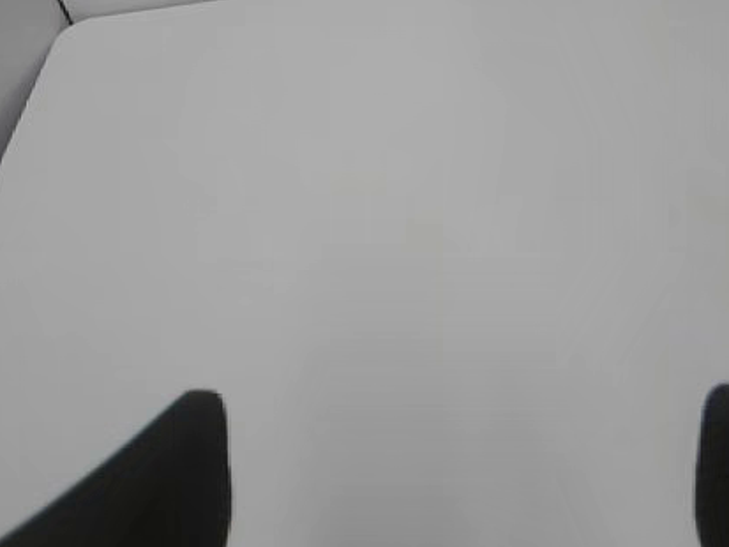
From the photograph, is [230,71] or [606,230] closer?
[606,230]

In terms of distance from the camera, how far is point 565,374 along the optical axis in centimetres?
41.0

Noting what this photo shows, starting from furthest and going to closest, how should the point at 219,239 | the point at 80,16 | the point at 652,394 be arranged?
the point at 80,16 > the point at 219,239 > the point at 652,394

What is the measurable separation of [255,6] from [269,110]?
0.151 metres

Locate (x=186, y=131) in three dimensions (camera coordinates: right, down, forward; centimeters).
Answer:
(-12.3, -9.9, 61.0)

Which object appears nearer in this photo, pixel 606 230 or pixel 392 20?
pixel 606 230

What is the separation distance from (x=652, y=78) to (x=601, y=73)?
3.4 cm

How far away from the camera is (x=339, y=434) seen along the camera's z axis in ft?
1.368

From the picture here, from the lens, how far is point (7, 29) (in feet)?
2.176

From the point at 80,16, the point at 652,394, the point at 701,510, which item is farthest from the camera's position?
the point at 80,16

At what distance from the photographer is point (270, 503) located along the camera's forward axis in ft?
1.317

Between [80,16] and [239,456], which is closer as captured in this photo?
[239,456]

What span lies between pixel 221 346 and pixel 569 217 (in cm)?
20.0

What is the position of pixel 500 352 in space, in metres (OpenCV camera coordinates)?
(0.067, 0.039, 0.427)

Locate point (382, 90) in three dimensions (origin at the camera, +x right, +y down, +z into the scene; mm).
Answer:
(12, -127, 595)

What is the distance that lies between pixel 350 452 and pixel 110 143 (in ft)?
1.043

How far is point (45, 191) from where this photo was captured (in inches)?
23.35

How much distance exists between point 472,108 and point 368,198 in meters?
0.101

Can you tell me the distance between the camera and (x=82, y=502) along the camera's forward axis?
0.307 feet

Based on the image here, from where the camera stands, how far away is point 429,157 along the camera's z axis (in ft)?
1.759

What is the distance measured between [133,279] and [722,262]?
32.6 centimetres

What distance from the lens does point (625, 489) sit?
1.204 feet

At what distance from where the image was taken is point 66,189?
0.590m
